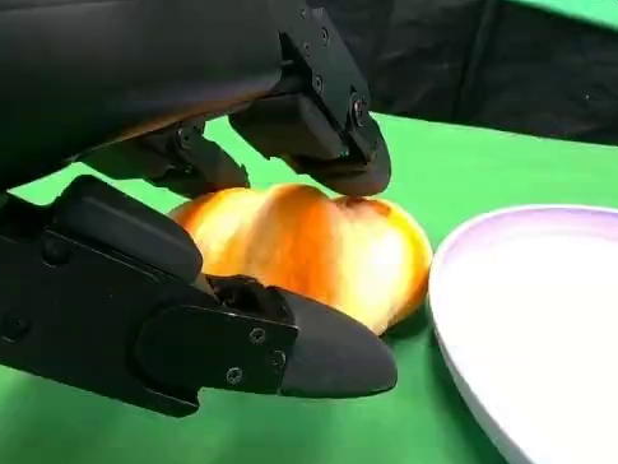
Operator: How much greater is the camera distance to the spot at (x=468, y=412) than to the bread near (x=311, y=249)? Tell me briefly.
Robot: 1in more distance.
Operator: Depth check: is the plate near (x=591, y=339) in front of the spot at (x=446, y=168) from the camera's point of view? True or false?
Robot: True.
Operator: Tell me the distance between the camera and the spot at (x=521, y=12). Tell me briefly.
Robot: Approximately 27in.
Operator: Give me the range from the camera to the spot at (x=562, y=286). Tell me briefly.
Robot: About 9in from the camera.
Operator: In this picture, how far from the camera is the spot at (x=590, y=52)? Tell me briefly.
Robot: Depth: 27in.
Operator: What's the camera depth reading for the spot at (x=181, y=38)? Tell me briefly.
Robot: Maybe 3in.
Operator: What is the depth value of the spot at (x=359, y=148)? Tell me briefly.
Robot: Estimated at 5in.
